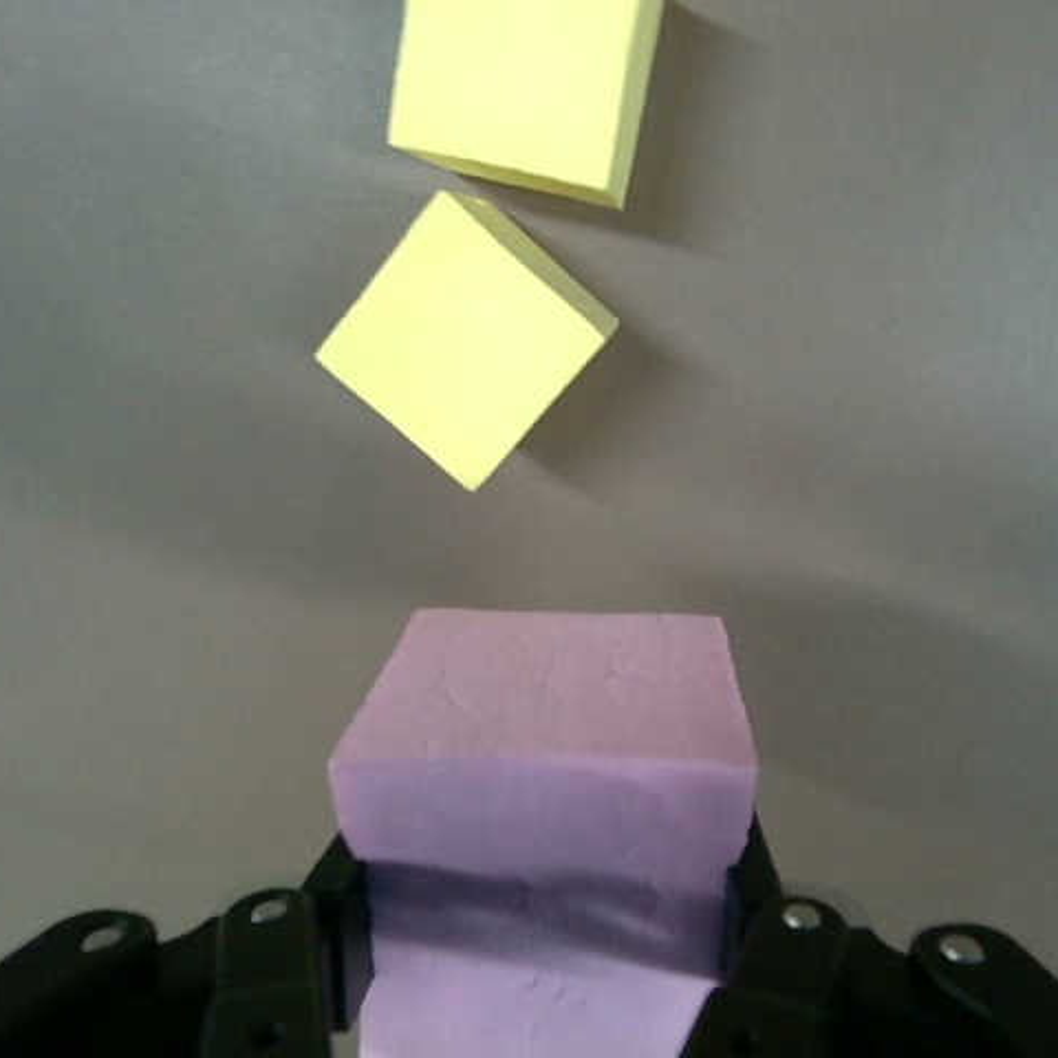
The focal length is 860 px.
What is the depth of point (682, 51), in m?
0.27
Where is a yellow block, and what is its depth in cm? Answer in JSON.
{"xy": [468, 331], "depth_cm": 23.5}
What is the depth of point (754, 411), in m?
0.30
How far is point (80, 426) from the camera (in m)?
0.32
